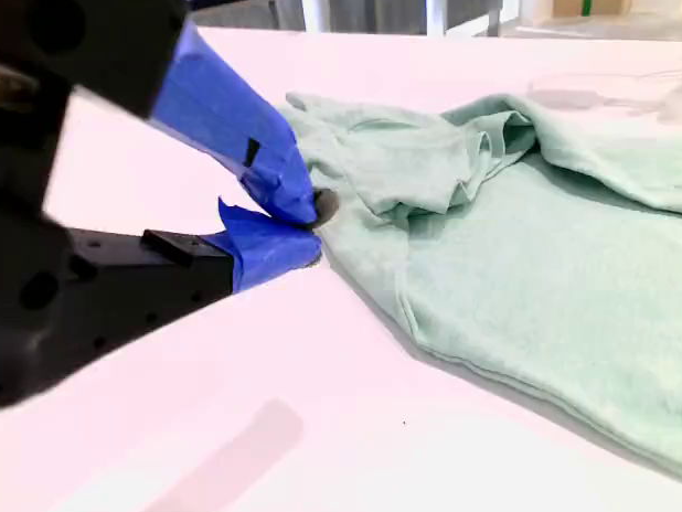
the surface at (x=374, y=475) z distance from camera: 127 millimeters
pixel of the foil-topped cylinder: Not visible
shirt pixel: (x=537, y=255)
